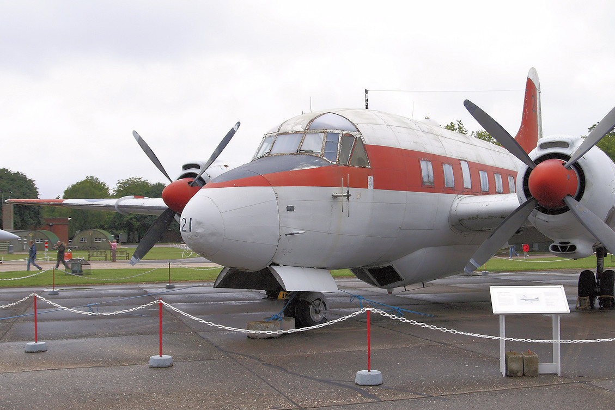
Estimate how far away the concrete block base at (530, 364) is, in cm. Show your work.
Edge pixels: (529, 350), (531, 376)
Real size ≈ 32.4 cm
Size in the image = √((531 − 529)² + (376 − 350)²) = 26 px
Focal length ≈ 550 px
Distance from the camera = focal length × real size / size in the image = 550 × 32.4 / 26 = 685.4 cm
